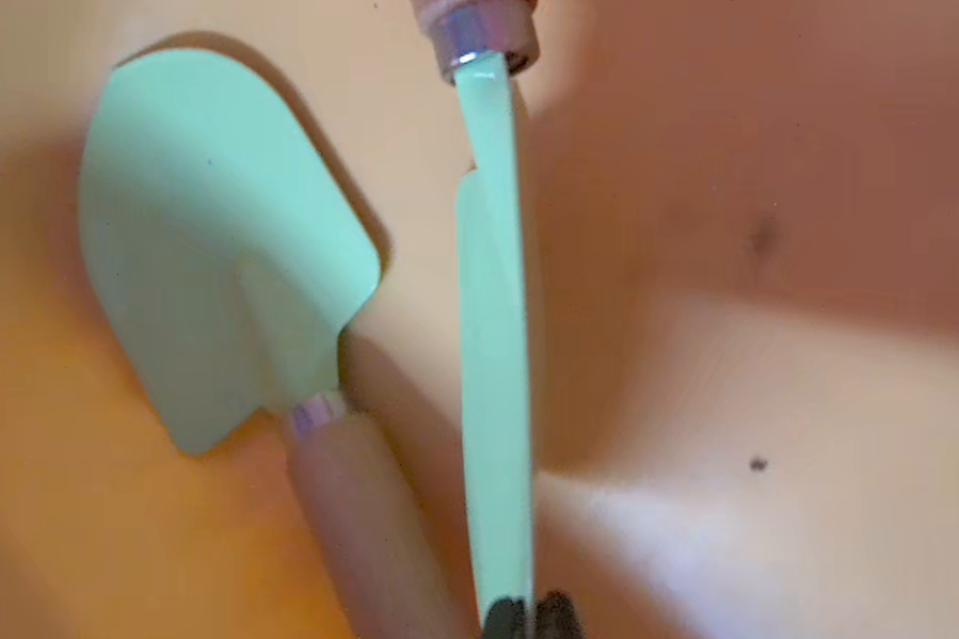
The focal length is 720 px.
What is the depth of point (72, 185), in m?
0.199
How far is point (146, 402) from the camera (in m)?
0.184
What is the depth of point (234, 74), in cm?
17.9
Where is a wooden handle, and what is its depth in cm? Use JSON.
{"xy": [415, 638], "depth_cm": 13.8}
